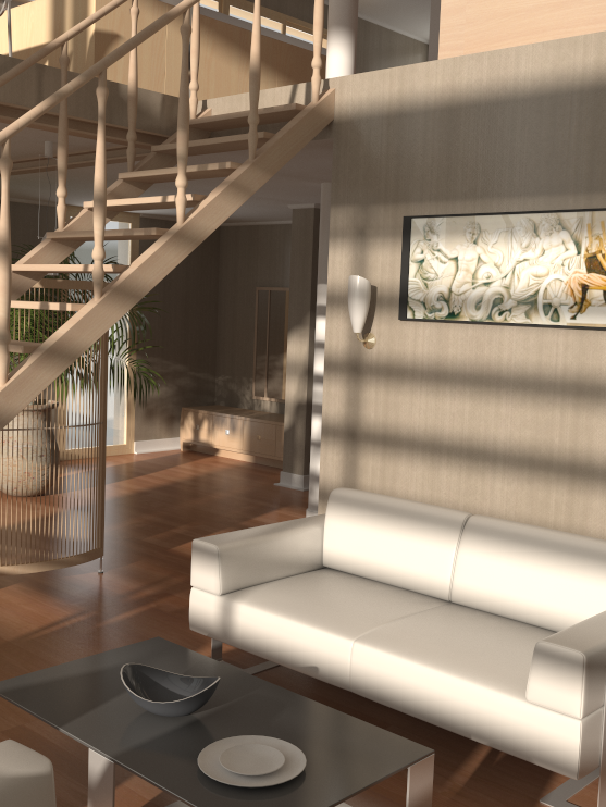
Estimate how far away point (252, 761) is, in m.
2.612
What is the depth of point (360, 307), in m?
4.618
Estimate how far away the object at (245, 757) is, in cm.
262.2
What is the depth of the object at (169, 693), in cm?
294.3
